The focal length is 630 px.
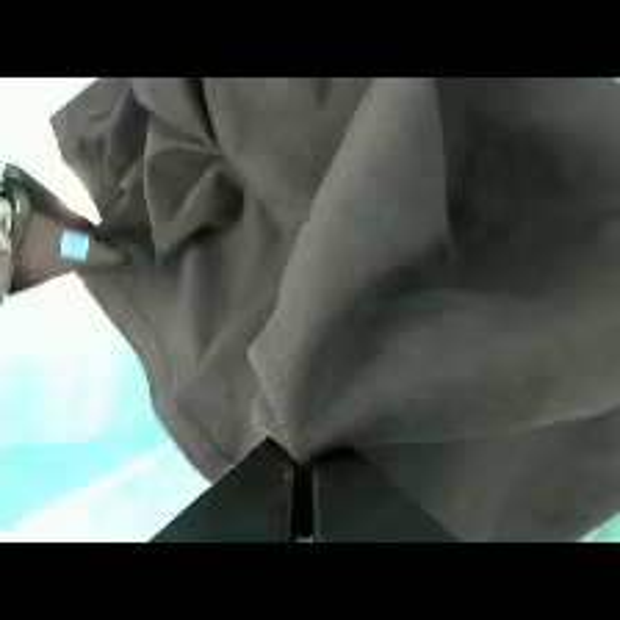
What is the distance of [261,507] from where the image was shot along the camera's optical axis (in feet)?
0.374

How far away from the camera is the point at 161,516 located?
47.1 centimetres

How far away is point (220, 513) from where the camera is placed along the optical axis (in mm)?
112

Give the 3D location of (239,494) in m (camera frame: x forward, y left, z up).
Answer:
(0.119, 0.006, -0.028)

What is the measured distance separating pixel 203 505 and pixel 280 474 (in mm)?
20

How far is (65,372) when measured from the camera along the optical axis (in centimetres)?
50.2

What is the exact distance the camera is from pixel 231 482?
12.5 centimetres

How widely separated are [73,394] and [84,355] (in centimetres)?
3.7

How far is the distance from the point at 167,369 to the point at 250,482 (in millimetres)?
258

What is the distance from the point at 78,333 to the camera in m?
0.486

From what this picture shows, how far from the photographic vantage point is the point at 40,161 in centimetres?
47.8

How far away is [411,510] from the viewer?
4.39 inches

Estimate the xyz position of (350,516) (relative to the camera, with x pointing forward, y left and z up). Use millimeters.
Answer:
(110, -14, -30)

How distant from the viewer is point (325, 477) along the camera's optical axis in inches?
5.05

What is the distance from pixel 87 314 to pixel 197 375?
154 millimetres

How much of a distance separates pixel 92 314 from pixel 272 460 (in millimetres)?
367

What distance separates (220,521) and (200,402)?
0.855 feet

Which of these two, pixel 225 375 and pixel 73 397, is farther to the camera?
pixel 73 397

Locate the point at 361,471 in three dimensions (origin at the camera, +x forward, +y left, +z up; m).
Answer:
(0.128, -0.019, -0.026)
